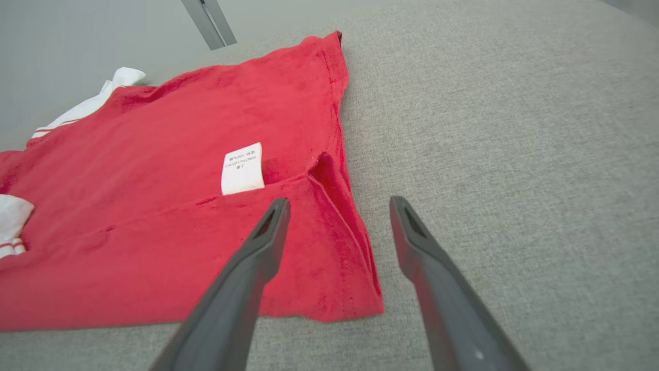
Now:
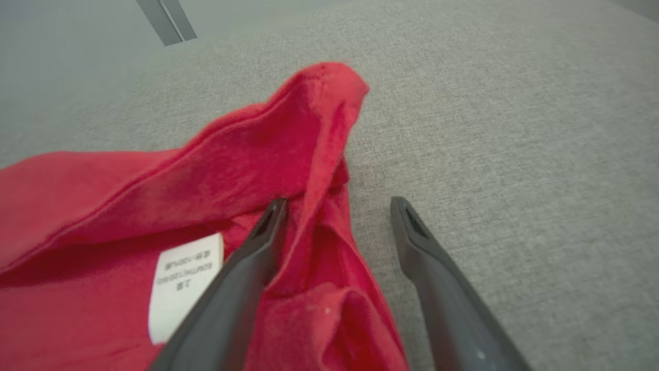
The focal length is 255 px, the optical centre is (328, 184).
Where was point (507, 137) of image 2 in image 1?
[444, 89]
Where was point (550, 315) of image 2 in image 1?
[444, 173]
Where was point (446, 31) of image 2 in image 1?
[423, 25]
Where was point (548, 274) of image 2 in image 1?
[448, 156]
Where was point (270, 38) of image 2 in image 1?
[296, 38]
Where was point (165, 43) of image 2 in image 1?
[210, 48]
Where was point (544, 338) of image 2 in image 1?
[438, 183]
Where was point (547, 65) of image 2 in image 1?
[488, 43]
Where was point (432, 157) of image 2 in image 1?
[393, 103]
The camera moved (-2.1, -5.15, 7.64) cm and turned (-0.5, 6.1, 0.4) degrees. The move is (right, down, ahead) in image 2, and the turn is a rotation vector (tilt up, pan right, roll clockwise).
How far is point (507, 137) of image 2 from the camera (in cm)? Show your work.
Match in image 1: (444, 89)
Lens distortion: small
With the camera's turn undone = (444, 89) rotated by (0.5, -6.1, -0.4) degrees = (412, 90)
Disparity in x = 412 − 507 = -95 px
Pixels from centre = 412 − 328 = 84 px
Depth = (focal length × move right − pixels from centre × move ahead) ÷ disparity = (255 × (-2.1) − 84 × 7.64) ÷ (-95) = (-535.5 − 641.76) ÷ (-95) = -1177.26 ÷ (-95) = 12.4 cm
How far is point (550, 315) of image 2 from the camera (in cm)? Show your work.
Match in image 1: (444, 173)
Lens distortion: too large to triangulate
Depth by eye ≈ 8.1 cm
